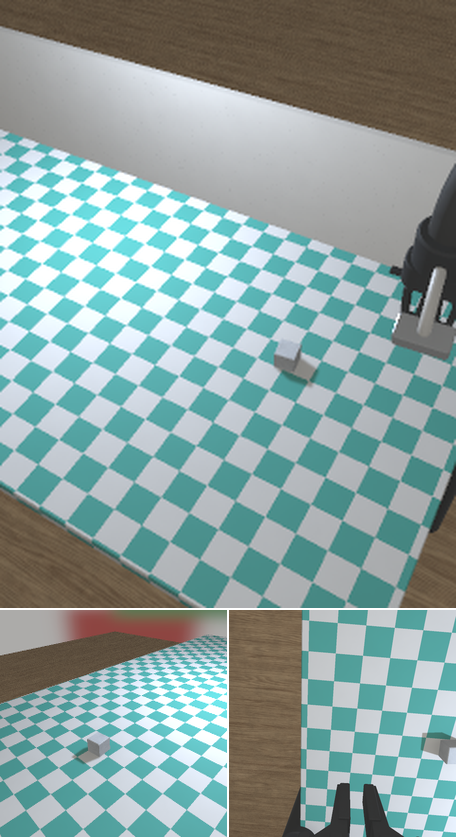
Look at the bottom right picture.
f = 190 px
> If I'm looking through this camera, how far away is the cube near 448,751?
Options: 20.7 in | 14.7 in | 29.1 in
14.7 in
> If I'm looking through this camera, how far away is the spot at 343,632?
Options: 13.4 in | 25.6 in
13.4 in
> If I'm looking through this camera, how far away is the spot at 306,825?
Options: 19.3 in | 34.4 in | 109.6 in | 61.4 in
19.3 in
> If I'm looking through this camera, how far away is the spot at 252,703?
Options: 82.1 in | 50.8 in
50.8 in
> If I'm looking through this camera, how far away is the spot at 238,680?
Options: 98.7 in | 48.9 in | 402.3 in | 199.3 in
48.9 in
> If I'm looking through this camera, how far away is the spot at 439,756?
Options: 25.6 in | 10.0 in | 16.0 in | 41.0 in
16.0 in
